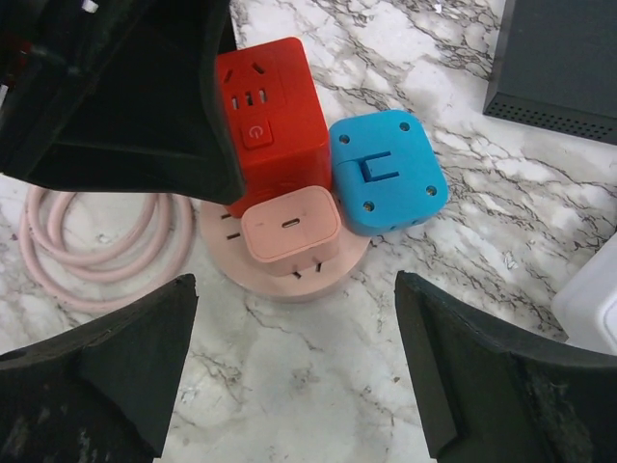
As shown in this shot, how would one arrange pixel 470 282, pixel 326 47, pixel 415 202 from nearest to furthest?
pixel 415 202, pixel 470 282, pixel 326 47

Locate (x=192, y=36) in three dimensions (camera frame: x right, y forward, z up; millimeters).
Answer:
(-26, 81, 43)

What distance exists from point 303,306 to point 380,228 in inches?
2.80

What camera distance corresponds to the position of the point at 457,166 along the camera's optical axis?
24.5cm

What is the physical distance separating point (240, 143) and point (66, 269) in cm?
16.2

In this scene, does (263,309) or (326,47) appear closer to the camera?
(263,309)

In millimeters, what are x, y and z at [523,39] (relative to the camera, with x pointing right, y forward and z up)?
(135, 239, 125)

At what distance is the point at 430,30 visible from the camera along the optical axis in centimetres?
27.3

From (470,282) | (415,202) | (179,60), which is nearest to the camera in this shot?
(179,60)

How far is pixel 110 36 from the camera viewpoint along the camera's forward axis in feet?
0.24

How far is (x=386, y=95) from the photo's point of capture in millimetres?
261

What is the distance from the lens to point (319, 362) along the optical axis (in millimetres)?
218

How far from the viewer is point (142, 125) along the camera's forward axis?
11.4 cm

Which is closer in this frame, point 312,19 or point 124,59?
point 124,59

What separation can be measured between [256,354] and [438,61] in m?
0.23

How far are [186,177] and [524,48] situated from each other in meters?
0.23

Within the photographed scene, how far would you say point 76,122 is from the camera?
0.333ft

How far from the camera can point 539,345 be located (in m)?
0.07

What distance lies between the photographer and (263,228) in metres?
0.17

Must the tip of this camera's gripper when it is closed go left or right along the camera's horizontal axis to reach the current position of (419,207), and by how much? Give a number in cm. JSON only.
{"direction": "right", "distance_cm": 6.1}

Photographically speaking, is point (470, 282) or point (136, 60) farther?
point (470, 282)

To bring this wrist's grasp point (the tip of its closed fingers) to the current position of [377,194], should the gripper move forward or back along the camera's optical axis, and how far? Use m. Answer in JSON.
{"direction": "forward", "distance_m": 0.045}

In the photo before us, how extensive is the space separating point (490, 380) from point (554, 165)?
22.2 cm

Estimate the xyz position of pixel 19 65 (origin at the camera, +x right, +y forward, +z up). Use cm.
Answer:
(-8.3, 10.6, 4.8)

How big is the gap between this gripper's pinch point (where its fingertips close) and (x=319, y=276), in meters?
0.05

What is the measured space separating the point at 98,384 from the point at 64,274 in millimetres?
195

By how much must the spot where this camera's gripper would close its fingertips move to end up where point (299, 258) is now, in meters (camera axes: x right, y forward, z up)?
(0.000, 0.025, 0.009)
